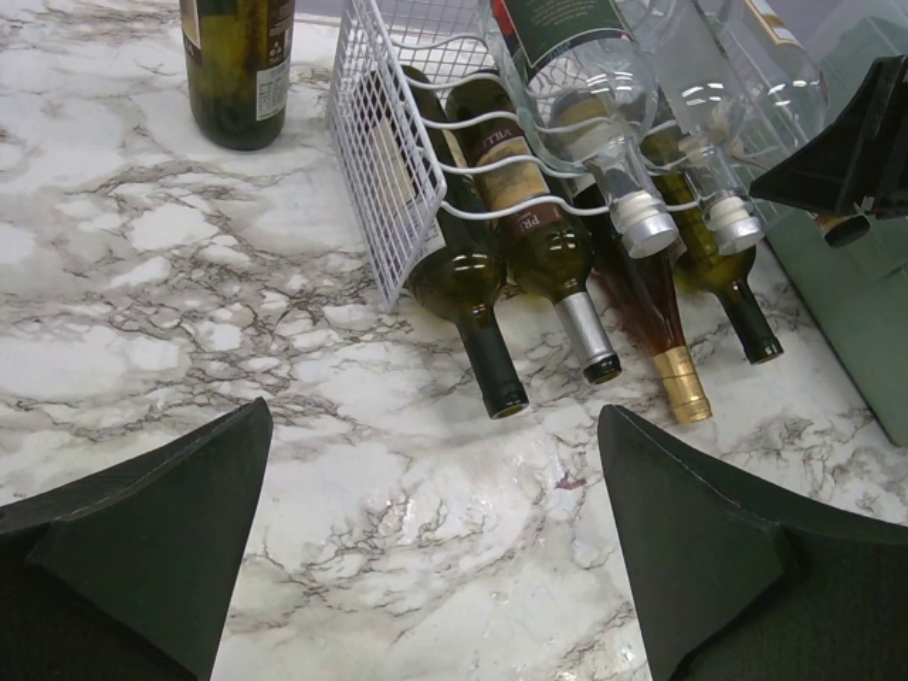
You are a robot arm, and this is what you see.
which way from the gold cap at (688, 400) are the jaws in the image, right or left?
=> left
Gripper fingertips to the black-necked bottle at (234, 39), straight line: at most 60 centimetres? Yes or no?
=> Yes.
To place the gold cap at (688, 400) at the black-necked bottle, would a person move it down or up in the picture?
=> up
